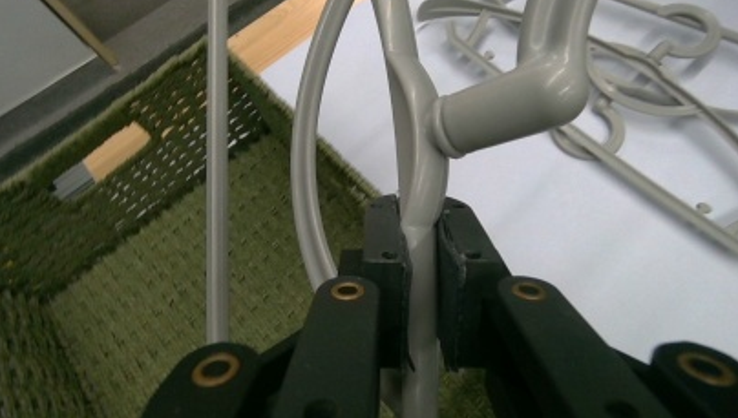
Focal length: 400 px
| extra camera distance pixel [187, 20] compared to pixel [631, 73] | 98.7 centimetres |
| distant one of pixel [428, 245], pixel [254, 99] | pixel [254, 99] |
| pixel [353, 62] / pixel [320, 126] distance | 8.6 centimetres |
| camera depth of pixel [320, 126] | 39.8 centimetres |
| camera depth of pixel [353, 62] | 42.5 centimetres |
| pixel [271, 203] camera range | 36.0 centimetres |
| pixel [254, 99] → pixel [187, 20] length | 130.0 centimetres |
